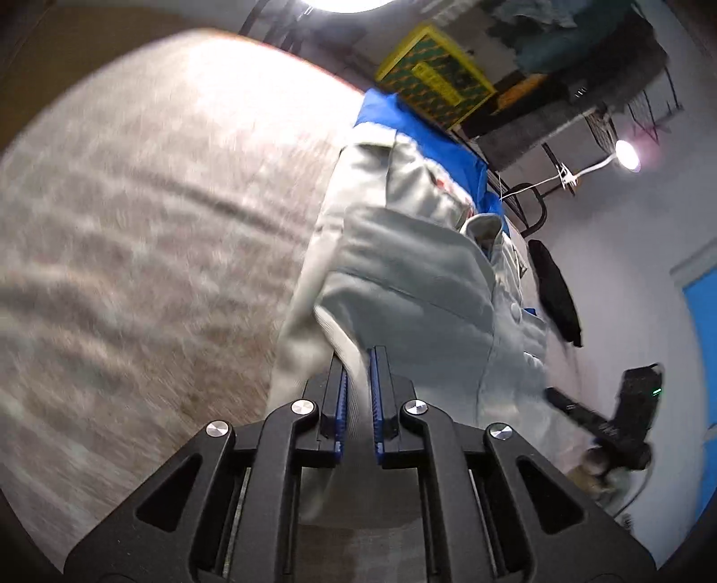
[request] I'd like to know which is nearer the camera: the beige checked rug at pixel (156, 234) or the yellow-edged green box at pixel (434, 80).
[reply] beige checked rug
[request] I'd like to know which is nearer the camera: the pale grey jacket at pixel (403, 286) or point (525, 174).
[reply] pale grey jacket at pixel (403, 286)
[request] I'd like to know which is nearer the camera: point (252, 308) or point (300, 163).
[reply] point (252, 308)
[request] I'd like to know which is nearer the camera: point (232, 176) or point (155, 364).
[reply] point (155, 364)
